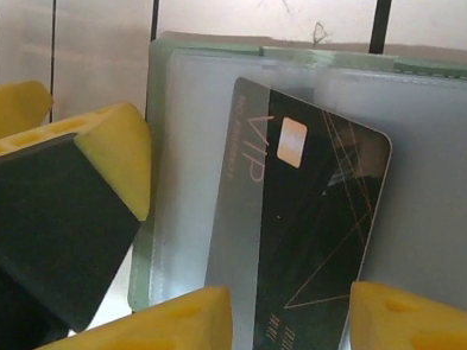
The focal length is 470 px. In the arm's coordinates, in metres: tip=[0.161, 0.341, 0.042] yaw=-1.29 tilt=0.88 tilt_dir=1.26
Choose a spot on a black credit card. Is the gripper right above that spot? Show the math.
Black credit card: at (309, 227)
Spot straight below the gripper: (362, 279)
Offset right in the picture ≈ -0.016 m
Offset up in the picture ≈ 0.010 m
Picture right, in the arm's axes = (cos(yaw), sin(yaw)) = (cos(-1.29), sin(-1.29)) = (0.277, -0.961)
Picture up, in the arm's axes = (-sin(yaw), cos(yaw)) = (0.961, 0.277)
Move = offset right * picture right + offset up * picture up = -0.016 * (0.277, -0.961) + 0.010 * (0.961, 0.277) = (0.005, 0.018) m
Goal = tip + move = (0.161, 0.341) + (0.005, 0.018) = (0.166, 0.359) m
Length of the move = sqrt(0.005^2 + 0.018^2) = 0.019 m
Lined up (within 0.02 m)? 0.019 < 0.02, so yes
